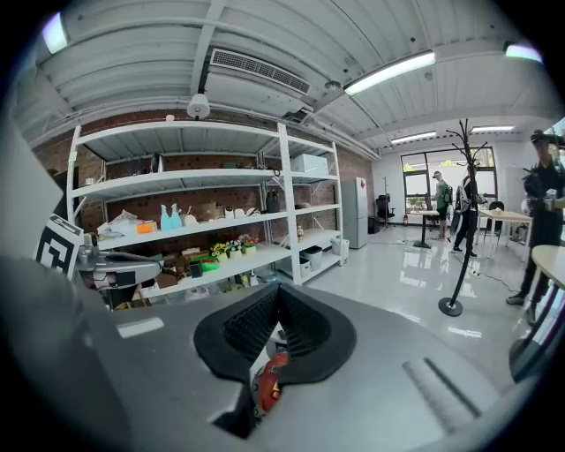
The photo places point column 305, row 252 at a depth of 1.63 metres.
The real-world distance between point column 372, row 131 and point column 305, row 252 is approximately 3.54 metres.
The real-world distance between point column 381, row 221 and point column 229, row 191 is approximately 4.98 metres.
